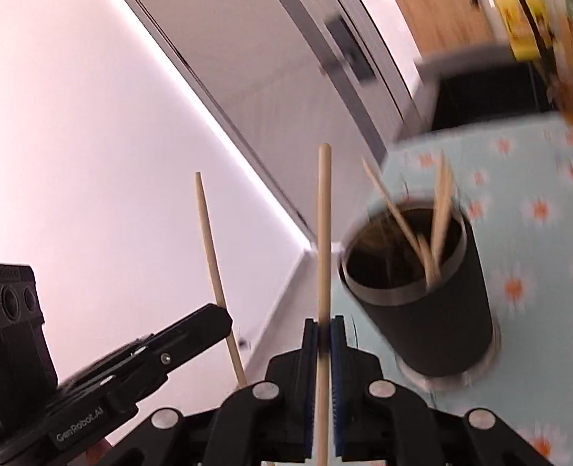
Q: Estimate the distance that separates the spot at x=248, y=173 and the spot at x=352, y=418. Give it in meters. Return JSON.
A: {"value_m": 1.737}
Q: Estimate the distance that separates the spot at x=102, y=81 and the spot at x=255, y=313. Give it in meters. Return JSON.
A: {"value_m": 1.412}
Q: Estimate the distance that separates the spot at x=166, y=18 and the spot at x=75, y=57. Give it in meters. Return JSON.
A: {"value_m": 0.453}
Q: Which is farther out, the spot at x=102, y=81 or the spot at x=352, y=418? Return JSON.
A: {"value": "spot at x=102, y=81"}
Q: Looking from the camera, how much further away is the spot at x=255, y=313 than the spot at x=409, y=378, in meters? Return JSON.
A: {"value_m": 1.423}
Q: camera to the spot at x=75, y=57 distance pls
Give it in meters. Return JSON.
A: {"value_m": 1.056}
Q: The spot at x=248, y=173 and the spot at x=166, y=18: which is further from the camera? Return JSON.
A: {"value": "spot at x=248, y=173"}
